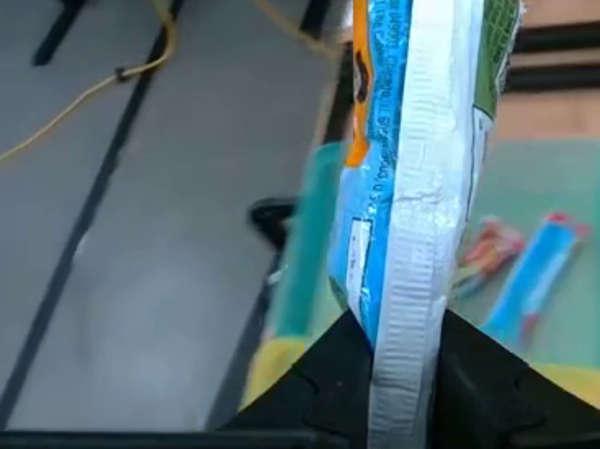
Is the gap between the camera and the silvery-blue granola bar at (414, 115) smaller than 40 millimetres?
no
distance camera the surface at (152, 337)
around 1618 millimetres
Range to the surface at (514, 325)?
around 397 millimetres
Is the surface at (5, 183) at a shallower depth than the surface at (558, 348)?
no
